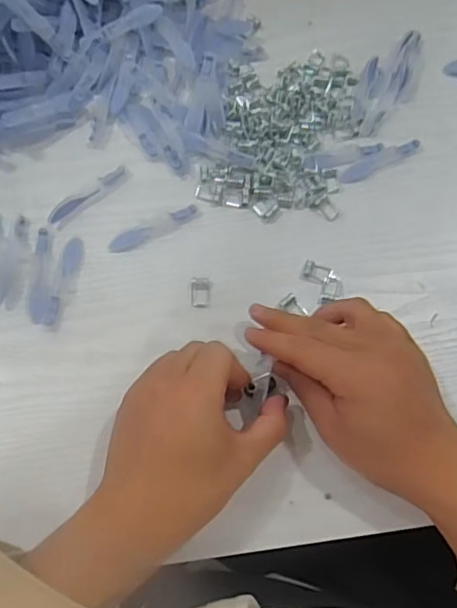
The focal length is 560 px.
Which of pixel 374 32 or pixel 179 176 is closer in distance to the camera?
pixel 179 176

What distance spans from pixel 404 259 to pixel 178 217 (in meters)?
0.19

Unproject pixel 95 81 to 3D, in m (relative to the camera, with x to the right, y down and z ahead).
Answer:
(-0.115, -0.193, 0.498)

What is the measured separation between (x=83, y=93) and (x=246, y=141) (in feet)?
0.48

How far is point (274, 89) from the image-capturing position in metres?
0.51

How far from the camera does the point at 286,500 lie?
0.40 m

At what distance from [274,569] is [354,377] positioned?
206 millimetres

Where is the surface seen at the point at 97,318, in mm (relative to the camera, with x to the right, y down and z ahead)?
(-102, 11, 437)

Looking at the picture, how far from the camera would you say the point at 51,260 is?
450 millimetres

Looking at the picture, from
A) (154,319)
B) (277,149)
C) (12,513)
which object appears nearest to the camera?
(12,513)

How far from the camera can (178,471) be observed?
33.1 cm

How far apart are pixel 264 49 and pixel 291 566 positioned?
45.9 cm

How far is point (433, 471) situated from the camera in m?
0.34

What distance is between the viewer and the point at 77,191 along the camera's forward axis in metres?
0.47

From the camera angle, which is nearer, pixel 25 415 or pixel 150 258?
pixel 25 415

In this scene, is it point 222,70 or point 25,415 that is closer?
point 25,415

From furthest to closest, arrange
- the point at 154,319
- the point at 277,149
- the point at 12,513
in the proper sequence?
the point at 277,149 → the point at 154,319 → the point at 12,513

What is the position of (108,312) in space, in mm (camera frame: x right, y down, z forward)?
(-93, 7, 440)

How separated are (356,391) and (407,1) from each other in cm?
39.4

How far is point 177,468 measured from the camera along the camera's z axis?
1.086ft

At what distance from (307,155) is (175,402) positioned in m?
0.26

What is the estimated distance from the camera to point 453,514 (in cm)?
34.6

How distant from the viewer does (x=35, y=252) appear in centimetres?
45.0
